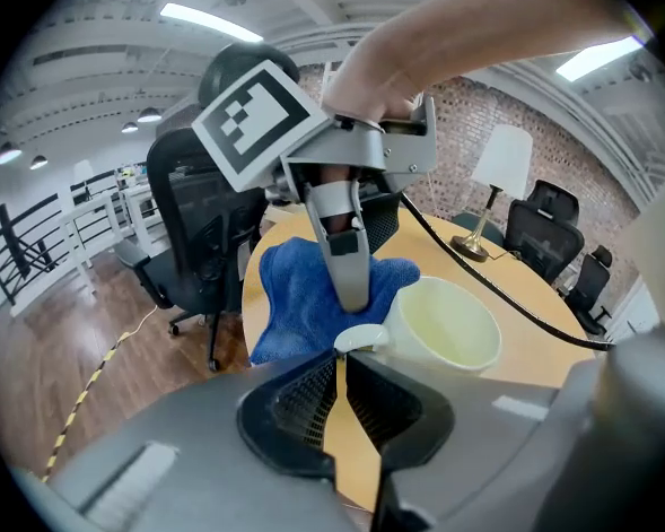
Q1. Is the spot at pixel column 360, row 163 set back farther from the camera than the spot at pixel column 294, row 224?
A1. No.

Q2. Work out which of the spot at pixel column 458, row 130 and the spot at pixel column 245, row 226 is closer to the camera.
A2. spot at pixel column 245, row 226

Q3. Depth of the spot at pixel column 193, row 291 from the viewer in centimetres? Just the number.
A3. 52.7

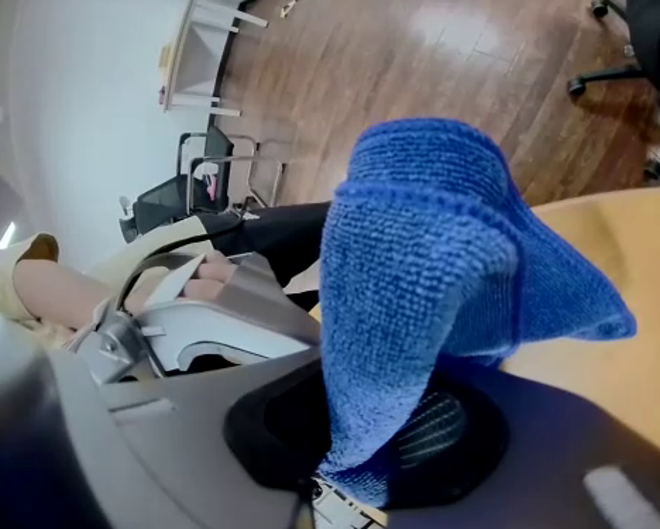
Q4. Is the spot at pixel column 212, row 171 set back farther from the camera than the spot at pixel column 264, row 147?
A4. No.

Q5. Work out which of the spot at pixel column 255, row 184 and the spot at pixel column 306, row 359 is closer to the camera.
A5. spot at pixel column 306, row 359

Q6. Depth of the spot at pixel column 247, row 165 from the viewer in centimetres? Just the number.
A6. 182.8

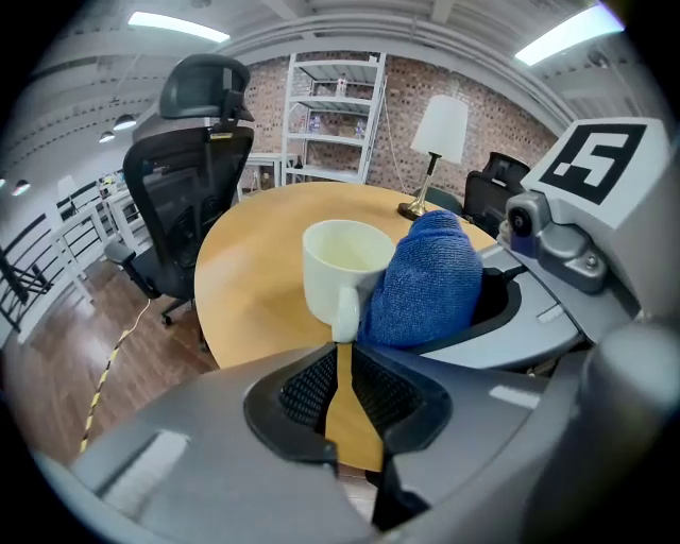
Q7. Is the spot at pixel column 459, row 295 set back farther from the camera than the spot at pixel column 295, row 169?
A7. No.

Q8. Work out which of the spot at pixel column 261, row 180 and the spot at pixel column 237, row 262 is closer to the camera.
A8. spot at pixel column 237, row 262

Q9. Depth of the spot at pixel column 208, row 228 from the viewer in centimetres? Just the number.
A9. 50.6

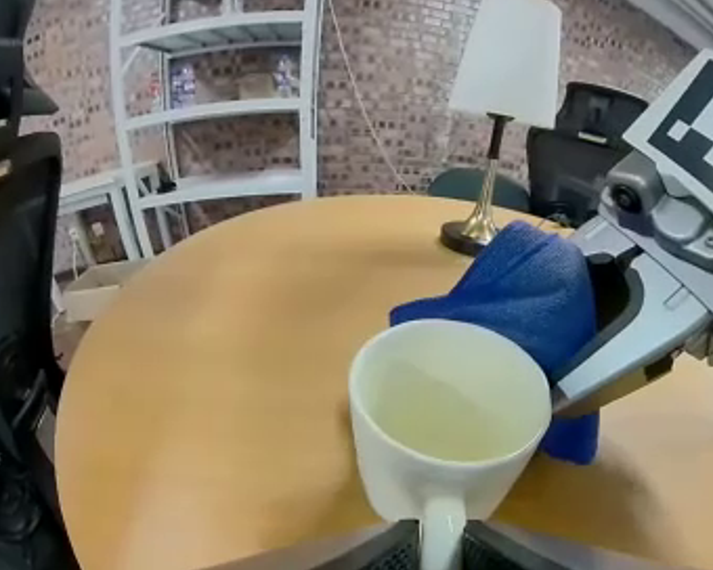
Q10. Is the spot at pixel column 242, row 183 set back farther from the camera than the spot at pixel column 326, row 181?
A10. No.

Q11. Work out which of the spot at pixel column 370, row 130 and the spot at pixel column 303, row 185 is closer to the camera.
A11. spot at pixel column 303, row 185

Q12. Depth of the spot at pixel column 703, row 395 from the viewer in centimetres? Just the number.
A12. 19.2

